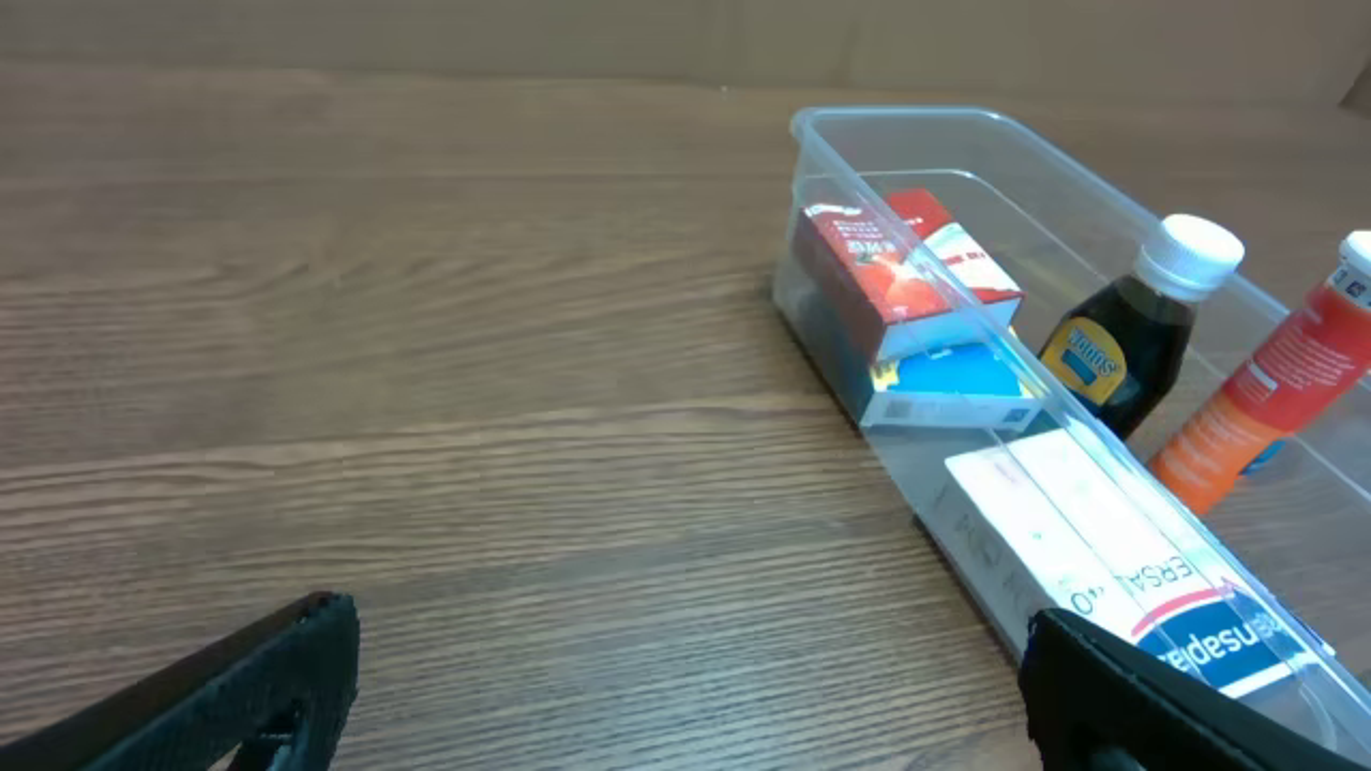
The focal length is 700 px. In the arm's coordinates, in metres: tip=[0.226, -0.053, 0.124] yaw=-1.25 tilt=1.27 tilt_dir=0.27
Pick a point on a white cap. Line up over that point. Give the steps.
White cap: pixel (1192, 249)
Going straight down, the gripper lands: below the picture
Offset right in the picture ≈ 0.188 m
Offset up in the picture ≈ 0.170 m
Picture right, in the arm's axes = (cos(yaw), sin(yaw)) = (cos(-1.25), sin(-1.25)) = (0.315, -0.949)
Picture up, in the arm's axes = (-sin(yaw), cos(yaw)) = (0.949, 0.315)
Move = offset right · picture right + offset up · picture up = 0.188 · (0.315, -0.949) + 0.170 · (0.949, 0.315) = (0.221, -0.125) m
Target = tip + move = (0.226, -0.053) + (0.221, -0.125) = (0.447, -0.178) m
Length of the move = √(0.221² + (-0.125)²) = 0.254 m
Lined up before moving (within 0.02 m)? 0.254 ≥ 0.02, so no
